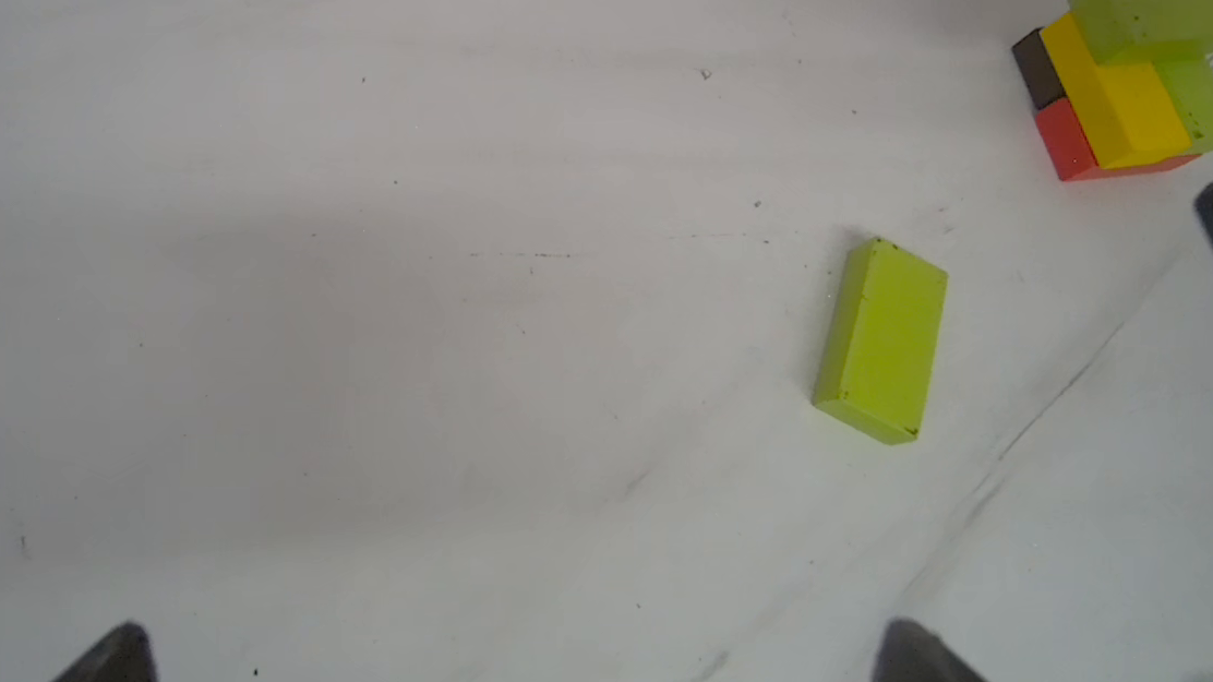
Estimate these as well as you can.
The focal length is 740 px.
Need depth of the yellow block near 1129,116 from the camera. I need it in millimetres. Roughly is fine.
about 283 mm
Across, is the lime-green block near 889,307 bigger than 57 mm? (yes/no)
no
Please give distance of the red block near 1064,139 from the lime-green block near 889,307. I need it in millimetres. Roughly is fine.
about 125 mm
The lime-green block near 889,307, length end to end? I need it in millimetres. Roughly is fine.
about 62 mm
